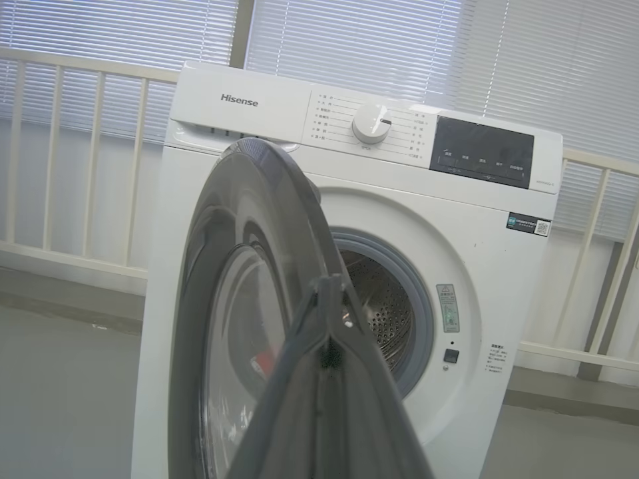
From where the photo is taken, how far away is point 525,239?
18.06 inches

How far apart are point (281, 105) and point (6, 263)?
1.447 m

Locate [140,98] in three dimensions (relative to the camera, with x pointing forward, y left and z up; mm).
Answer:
(1052, 586, 463)

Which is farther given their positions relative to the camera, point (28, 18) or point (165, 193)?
point (28, 18)

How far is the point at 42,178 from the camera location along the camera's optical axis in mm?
1128

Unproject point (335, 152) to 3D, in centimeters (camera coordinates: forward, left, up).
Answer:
(46.9, -2.4, 12.6)

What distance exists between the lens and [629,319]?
1.184 meters

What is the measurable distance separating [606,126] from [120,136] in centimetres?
168.9

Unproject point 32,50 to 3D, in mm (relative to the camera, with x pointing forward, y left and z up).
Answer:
(1085, 999, 658)

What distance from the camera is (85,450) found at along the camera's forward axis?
737 mm

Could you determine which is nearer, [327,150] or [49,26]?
[327,150]

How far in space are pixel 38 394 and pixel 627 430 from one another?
1877 millimetres

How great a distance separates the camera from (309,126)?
0.471 m

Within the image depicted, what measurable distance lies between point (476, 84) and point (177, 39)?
1025 mm

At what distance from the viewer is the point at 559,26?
1025mm

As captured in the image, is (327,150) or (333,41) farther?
(333,41)

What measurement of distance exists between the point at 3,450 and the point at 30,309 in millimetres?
626

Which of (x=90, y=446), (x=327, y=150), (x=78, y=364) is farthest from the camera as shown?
(x=78, y=364)

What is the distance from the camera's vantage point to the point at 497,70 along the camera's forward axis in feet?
3.487

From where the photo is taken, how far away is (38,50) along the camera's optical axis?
1.086 metres

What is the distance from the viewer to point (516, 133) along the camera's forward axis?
0.454 m

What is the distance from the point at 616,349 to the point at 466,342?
47.46 inches

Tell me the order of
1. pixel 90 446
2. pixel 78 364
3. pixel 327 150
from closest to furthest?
pixel 327 150 < pixel 90 446 < pixel 78 364
